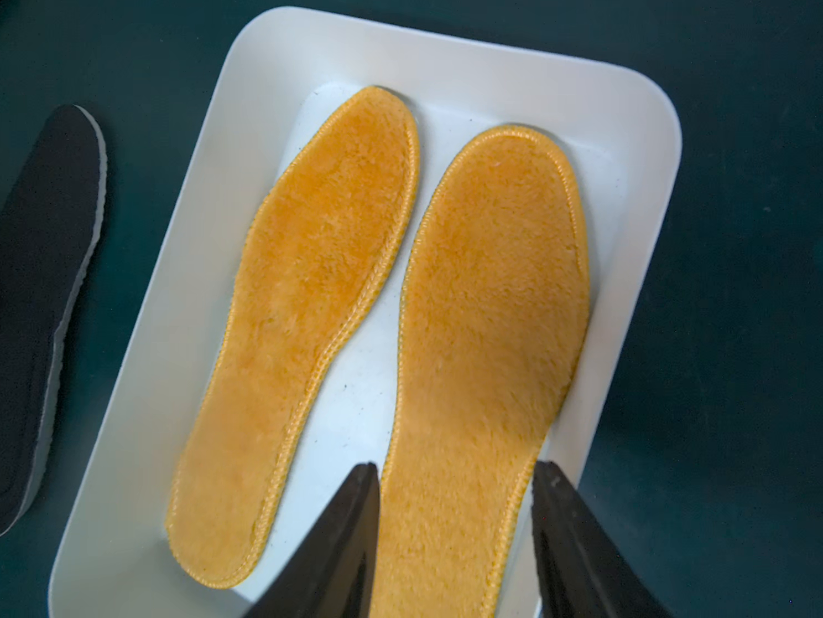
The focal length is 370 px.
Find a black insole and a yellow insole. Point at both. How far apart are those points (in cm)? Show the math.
Black insole: at (45, 238), depth ≈ 24.0 cm
Yellow insole: at (336, 208), depth ≈ 18.7 cm
Difference in the image plane ≈ 20.3 cm
Depth difference = 24.0 - 18.7 = 5.3 cm
Distance = √(difference in the image plane² + depth difference²) = √(20.3² + 5.3²) = 21.0 cm
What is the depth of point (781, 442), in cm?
14.1
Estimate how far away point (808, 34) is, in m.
0.154
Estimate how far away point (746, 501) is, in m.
0.141
